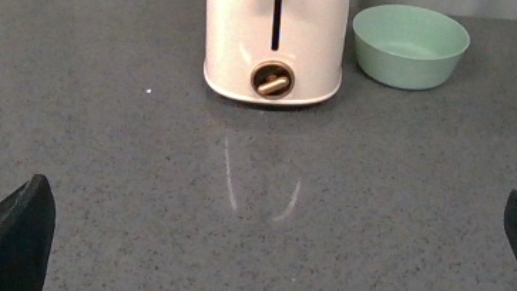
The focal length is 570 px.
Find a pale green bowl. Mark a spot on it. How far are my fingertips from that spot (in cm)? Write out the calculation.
Where the fingertips would meet: at (274, 199), depth ≈ 10.2 cm
Pale green bowl: at (413, 34), depth ≈ 65.6 cm
Forward = object depth - fingertip depth = 65.6 - 10.2 = 55.4 cm
Right of the fingertips ≈ 20.9 cm
Down from the fingertips ≈ -7.3 cm
Total distance = √(forward² + right² + down²) = √(55.4² + 20.9² + (-7.3)²) = 59.7 cm
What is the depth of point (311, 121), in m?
0.536
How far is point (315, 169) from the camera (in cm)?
47.8
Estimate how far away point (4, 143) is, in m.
0.503
